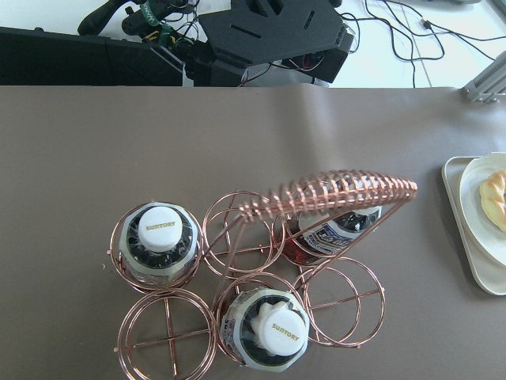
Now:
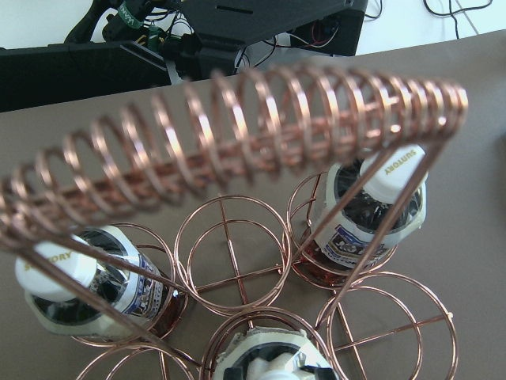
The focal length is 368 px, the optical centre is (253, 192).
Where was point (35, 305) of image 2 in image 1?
[129, 252]
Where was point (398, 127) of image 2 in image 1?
[392, 194]
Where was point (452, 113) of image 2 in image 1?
[411, 191]
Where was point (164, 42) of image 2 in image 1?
[176, 42]
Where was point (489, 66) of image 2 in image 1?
[432, 113]
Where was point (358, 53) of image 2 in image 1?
[336, 82]
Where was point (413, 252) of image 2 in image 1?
[359, 247]
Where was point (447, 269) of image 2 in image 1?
[382, 262]
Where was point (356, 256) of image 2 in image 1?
[330, 244]
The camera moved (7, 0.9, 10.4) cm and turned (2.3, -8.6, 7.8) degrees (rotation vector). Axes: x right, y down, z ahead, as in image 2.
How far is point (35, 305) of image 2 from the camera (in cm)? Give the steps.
Same point in image 1: (129, 252)
Lens distortion: small
With the camera's turn undone = (129, 252) rotated by (-2.3, 8.6, -7.8) degrees = (197, 277)
Disparity in x = 197 - 35 = 162 px
Pixels from centre = 197 - 253 = -56 px
Depth = (focal length * move right - pixels from centre * move ahead) / disparity = (368 * 7 - (-56) * 10.4) / 162 = (2576 - (-582.4)) / 162 = 3158.4 / 162 = 19.5 cm
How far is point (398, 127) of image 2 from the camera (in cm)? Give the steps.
Same point in image 1: (392, 194)
Lens distortion: small
With the camera's turn undone = (392, 194) rotated by (-2.3, 8.6, -7.8) degrees = (459, 185)
Disparity in x = 459 - 398 = 61 px
Pixels from centre = 459 - 253 = 206 px
Depth = (focal length * move right - pixels from centre * move ahead) / disparity = (368 * 7 - 206 * 10.4) / 61 = (2576 - 2142.4) / 61 = 433.6 / 61 = 7.1 cm
